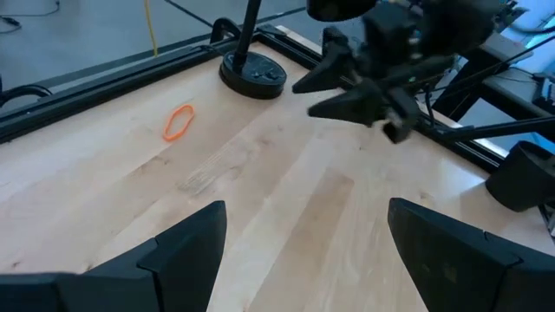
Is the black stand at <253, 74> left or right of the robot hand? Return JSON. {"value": "left"}
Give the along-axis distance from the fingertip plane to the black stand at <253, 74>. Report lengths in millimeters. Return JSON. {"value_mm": 433}
